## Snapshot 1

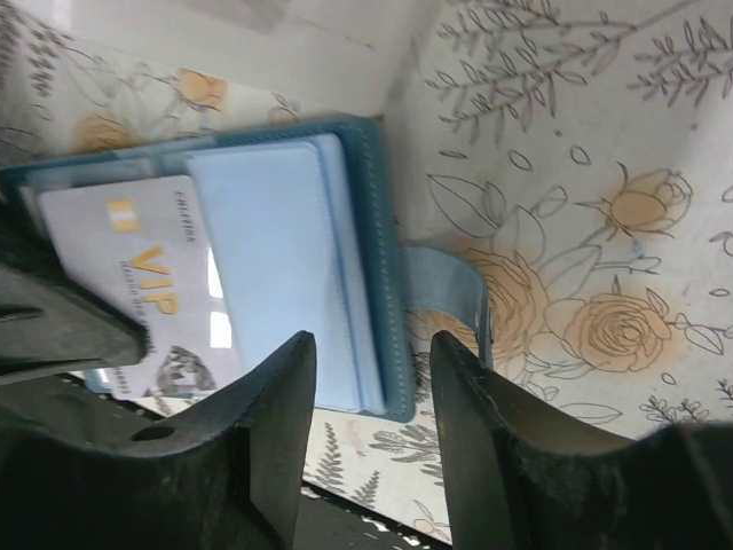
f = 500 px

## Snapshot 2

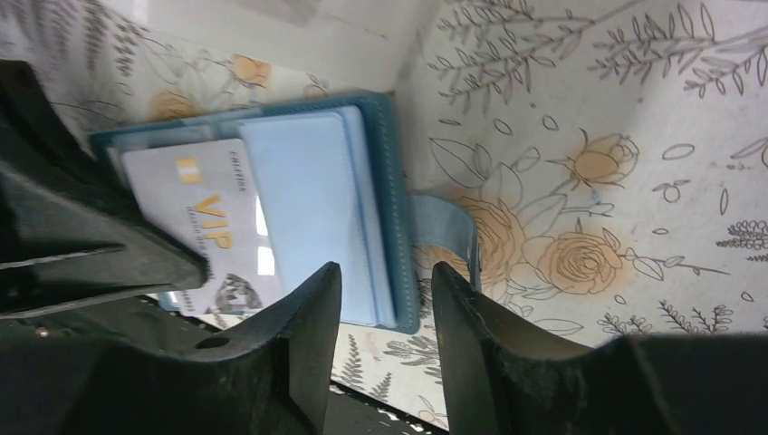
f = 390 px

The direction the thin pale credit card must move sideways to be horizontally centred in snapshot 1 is right.
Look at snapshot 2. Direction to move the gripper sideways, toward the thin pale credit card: left.
